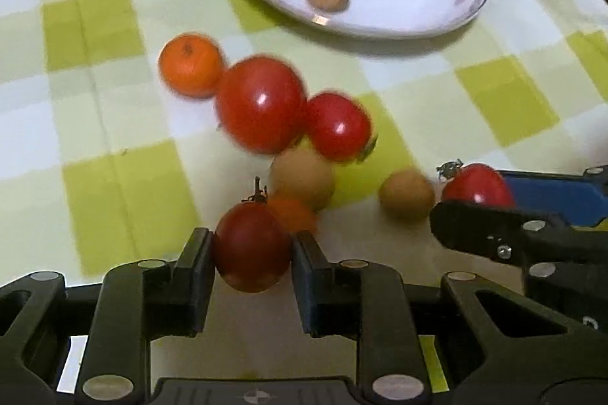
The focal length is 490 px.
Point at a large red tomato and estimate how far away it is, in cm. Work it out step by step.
Position in the image: (258, 101)
Endpoints: (257, 152), (263, 55)
Size in the image = sqrt((263 - 257)^2 + (152 - 55)^2) = 97 px
True size ≈ 4.2 cm
Depth = focal length * true size / size in the image = 490 * 4.2 / 97 = 21.2 cm
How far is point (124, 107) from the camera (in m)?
0.237
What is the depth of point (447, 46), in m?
0.287
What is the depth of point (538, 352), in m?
0.061
